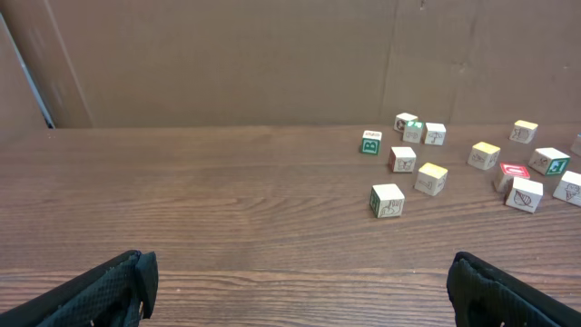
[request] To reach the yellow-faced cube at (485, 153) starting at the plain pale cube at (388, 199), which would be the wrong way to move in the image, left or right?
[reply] Left
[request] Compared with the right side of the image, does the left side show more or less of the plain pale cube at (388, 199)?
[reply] Less
